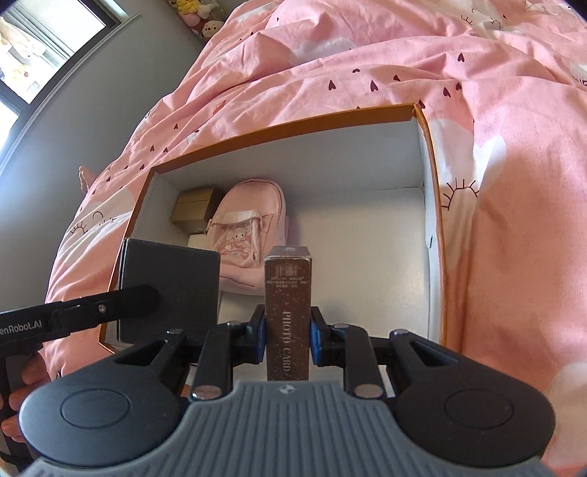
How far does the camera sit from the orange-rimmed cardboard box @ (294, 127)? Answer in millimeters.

approx. 218 millimeters

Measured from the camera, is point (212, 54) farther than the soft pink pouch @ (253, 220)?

yes

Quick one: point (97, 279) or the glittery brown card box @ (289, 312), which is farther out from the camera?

point (97, 279)

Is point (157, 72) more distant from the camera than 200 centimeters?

no

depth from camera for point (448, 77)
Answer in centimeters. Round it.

approx. 27 centimeters

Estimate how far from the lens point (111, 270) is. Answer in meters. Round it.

approx. 0.34 meters

